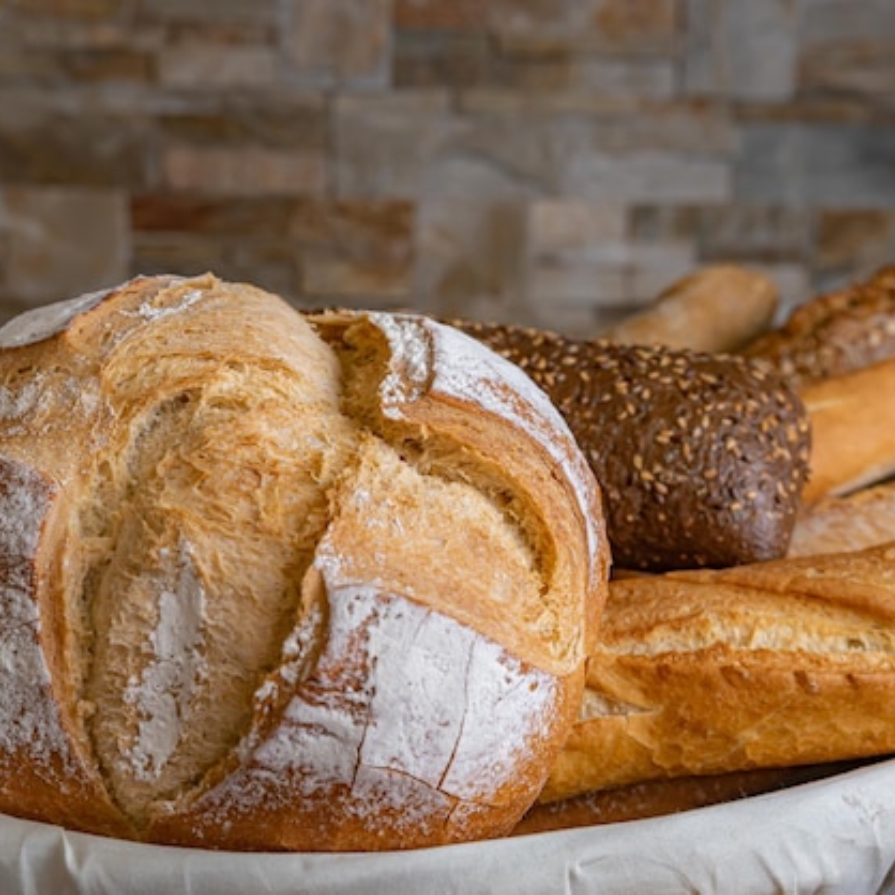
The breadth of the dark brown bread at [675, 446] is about 9.6 cm.
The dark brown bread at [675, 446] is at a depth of 98.0 cm.
